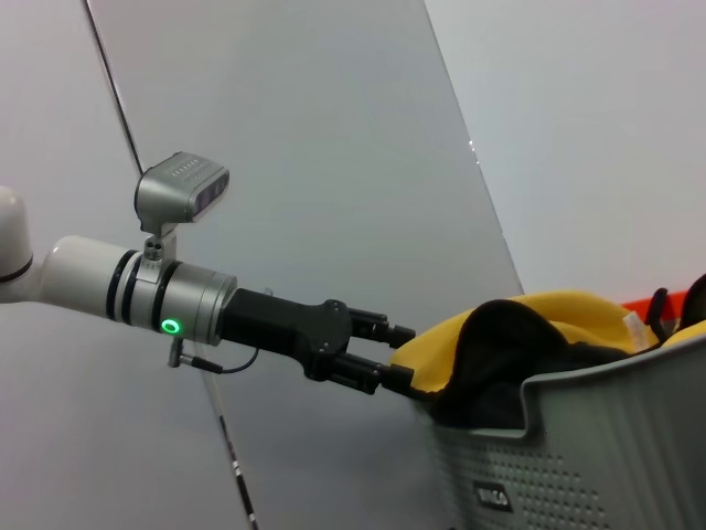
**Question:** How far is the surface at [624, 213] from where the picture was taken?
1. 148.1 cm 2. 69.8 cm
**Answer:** 2

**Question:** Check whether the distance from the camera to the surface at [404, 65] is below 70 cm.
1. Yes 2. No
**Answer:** 2

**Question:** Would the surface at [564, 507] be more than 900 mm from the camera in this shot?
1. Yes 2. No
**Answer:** 2

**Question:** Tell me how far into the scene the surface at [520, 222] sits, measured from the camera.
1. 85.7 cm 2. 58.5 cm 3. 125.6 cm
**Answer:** 1

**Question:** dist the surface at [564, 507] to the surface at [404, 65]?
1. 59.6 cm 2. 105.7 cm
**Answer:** 1

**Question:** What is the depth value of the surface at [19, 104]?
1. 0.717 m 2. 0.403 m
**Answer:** 1

